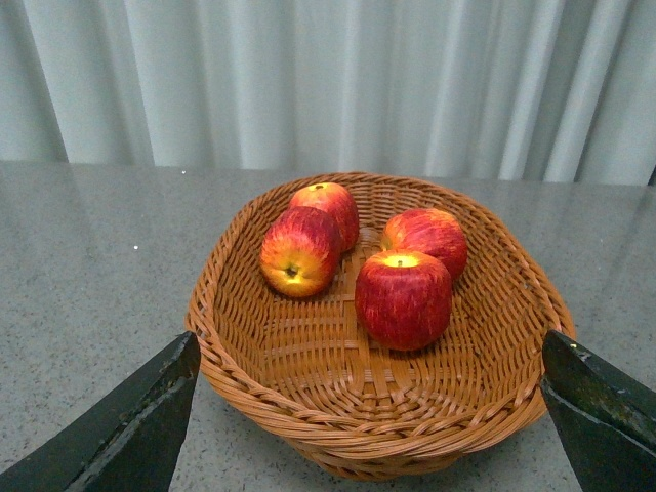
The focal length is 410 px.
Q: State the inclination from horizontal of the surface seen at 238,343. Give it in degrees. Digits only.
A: 62
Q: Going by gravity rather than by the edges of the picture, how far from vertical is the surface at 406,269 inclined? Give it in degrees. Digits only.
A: 86
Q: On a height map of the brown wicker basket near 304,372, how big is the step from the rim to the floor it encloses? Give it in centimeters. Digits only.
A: 5.7
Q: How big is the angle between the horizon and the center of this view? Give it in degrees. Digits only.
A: 29
